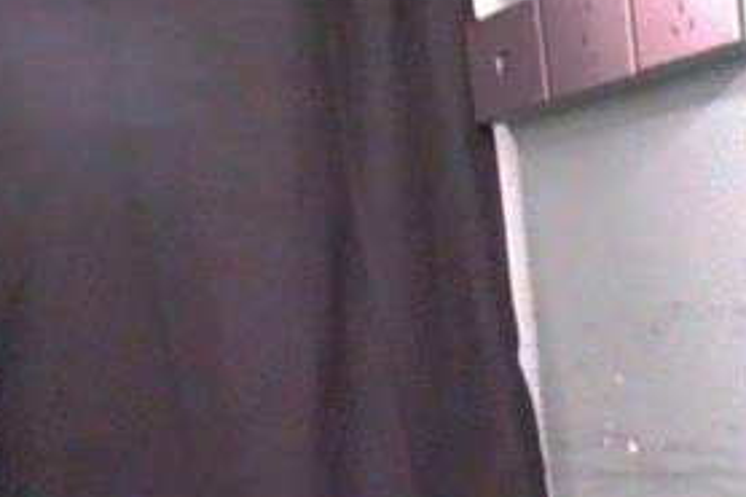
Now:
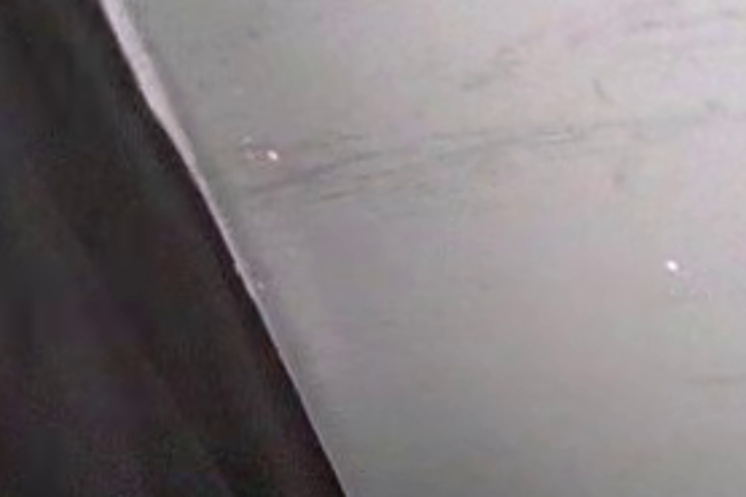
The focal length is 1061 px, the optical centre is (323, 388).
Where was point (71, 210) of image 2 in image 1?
[418, 438]
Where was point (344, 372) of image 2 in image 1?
out of view
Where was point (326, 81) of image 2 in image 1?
[721, 394]
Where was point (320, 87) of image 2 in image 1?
[713, 398]
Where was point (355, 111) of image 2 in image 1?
[744, 430]
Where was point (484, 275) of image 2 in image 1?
out of view
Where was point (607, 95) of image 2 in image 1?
out of view
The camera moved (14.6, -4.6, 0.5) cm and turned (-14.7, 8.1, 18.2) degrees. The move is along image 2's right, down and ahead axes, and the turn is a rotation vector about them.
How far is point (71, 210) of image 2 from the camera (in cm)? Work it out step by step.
Match in image 1: (418, 438)
Lens distortion: small
With the camera's turn undone = (418, 438) rotated by (14.7, -8.1, -18.2) degrees = (237, 158)
Shift in x = 237 − 71 = 166 px
Pixels from centre = 237 − 323 = -86 px
Depth = (focal length × move right − pixels from centre × move ahead) ÷ shift = (1061 × 14.6 − (-86) × 0.5) ÷ 166 = (15490.6 − (-43)) ÷ 166 = 15533.6 ÷ 166 = 93.6 cm
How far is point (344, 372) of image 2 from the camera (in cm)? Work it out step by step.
Match in image 1: out of view, so can't triangulate
Depth ≈ 98.6 cm
